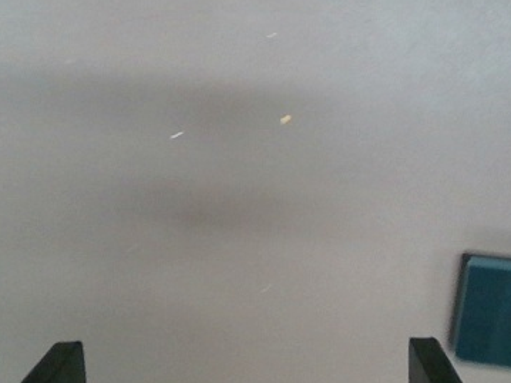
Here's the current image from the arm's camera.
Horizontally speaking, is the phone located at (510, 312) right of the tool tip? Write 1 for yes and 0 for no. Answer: 1
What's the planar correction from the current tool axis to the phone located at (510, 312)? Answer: right by 18.0 centimeters; down by 8.8 centimeters
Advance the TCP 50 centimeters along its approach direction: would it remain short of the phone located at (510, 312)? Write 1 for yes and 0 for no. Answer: 0
